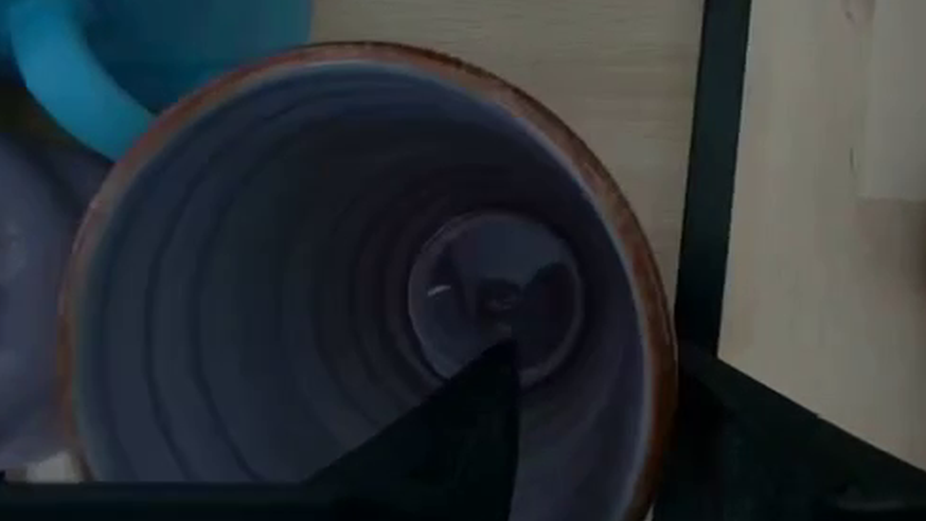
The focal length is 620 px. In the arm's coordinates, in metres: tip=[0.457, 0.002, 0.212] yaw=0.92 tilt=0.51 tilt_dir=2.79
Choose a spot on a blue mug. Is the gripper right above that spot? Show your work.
Blue mug: pixel (122, 6)
Where the gripper would land: (635, 362)
Offset right in the image ≈ -0.101 m
Offset up in the image ≈ 0.078 m
Image right, in the arm's axes = (cos(yaw), sin(yaw)) = (cos(0.92), sin(0.92)) = (0.606, 0.796)
Image up, in the arm's axes = (-sin(yaw), cos(yaw)) = (-0.796, 0.606)
Move = offset right × image right + offset up × image up = -0.101 × (0.606, 0.796) + 0.078 × (-0.796, 0.606) = (-0.123, -0.033) m
Goal = tip + move = (0.457, 0.002) + (-0.123, -0.033) = (0.334, -0.031) m
Length of the move = √((-0.123)² + (-0.033)²) = 0.127 m
Lined up (within 0.02 m)? 0.127 ≥ 0.02, so no
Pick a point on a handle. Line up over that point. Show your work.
Handle: pixel (89, 103)
Where the gripper would land: (635, 362)
Offset right in the image ≈ -0.092 m
Offset up in the image ≈ 0.050 m
Image right, in the arm's axes = (cos(yaw), sin(yaw)) = (cos(0.92), sin(0.92)) = (0.606, 0.796)
Image up, in the arm's axes = (-sin(yaw), cos(yaw)) = (-0.796, 0.606)
Move = offset right × image right + offset up × image up = -0.092 × (0.606, 0.796) + 0.050 × (-0.796, 0.606) = (-0.096, -0.043) m
Goal = tip + move = (0.457, 0.002) + (-0.096, -0.043) = (0.361, -0.041) m
Length of the move = √((-0.096)² + (-0.043)²) = 0.105 m
Lined up before moving (within 0.02 m)? 0.105 ≥ 0.02, so no
